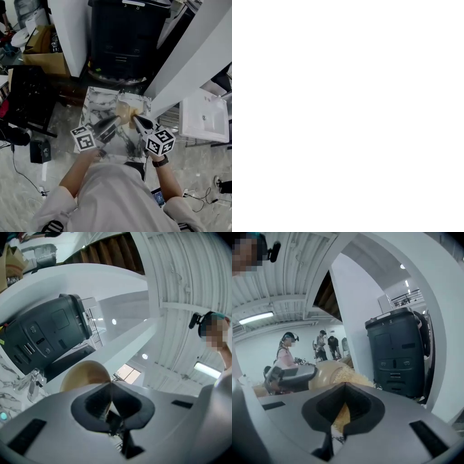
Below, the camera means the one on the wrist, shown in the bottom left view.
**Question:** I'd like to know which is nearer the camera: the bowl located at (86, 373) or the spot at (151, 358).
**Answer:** The bowl located at (86, 373).

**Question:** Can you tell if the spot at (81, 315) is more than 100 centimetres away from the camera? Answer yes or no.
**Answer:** No.

